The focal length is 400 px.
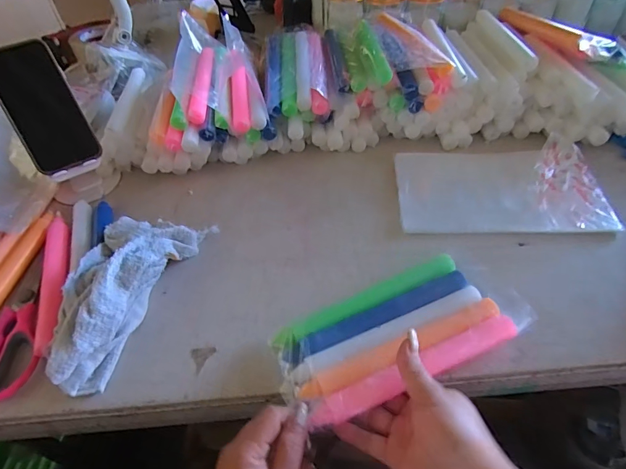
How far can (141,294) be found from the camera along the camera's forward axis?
43.8 centimetres

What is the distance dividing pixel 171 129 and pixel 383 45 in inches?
13.36

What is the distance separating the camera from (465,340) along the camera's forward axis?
1.217 ft

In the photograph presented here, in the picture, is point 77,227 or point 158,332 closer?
point 158,332

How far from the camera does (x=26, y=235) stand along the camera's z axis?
0.51m

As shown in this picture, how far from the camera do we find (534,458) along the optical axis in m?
0.84

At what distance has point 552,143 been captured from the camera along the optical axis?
53.9 centimetres

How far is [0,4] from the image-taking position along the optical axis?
1125 millimetres

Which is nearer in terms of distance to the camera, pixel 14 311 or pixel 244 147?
pixel 14 311

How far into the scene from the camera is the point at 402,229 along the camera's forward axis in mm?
492

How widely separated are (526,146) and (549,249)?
209 millimetres

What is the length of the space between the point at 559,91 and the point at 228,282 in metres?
0.54

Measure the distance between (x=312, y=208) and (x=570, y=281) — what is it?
0.31 meters

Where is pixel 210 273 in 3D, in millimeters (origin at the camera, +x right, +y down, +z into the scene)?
(-122, 46, 472)

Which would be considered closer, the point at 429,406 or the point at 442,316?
the point at 429,406

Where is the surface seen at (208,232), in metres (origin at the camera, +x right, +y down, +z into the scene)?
(-0.134, -0.003, 0.508)

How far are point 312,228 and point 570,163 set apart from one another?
1.201ft

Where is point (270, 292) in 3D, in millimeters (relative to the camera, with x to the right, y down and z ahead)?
(-47, 65, 442)

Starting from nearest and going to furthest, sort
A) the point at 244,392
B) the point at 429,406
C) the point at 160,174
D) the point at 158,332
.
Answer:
1. the point at 429,406
2. the point at 244,392
3. the point at 158,332
4. the point at 160,174

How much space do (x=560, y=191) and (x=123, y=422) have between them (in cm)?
57.4

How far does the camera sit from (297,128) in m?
0.58

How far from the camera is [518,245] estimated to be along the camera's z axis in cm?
47.0

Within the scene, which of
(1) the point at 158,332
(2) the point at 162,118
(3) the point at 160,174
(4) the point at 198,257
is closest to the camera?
(1) the point at 158,332
